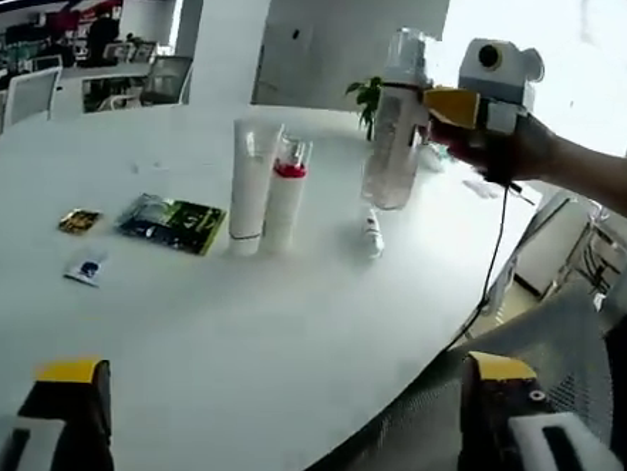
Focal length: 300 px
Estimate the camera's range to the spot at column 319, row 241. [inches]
The camera is 18.7 in from the spot at column 319, row 241.
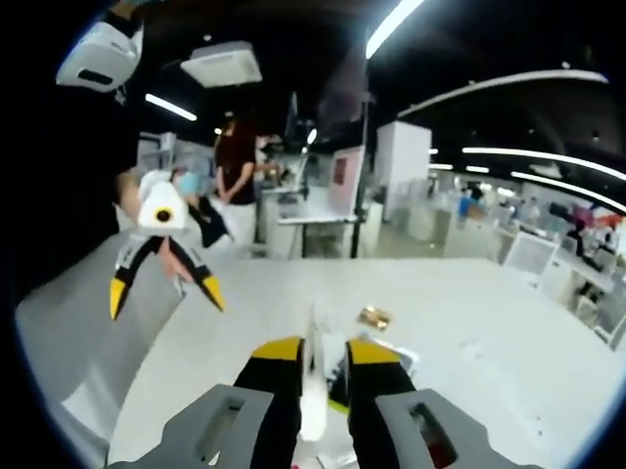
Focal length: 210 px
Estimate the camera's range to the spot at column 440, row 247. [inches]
The camera is 124.9 in from the spot at column 440, row 247.
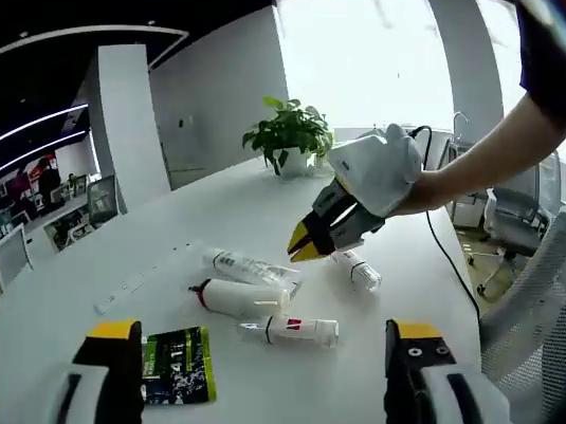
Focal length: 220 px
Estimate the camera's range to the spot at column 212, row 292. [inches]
The camera is 11.3 in from the spot at column 212, row 292.
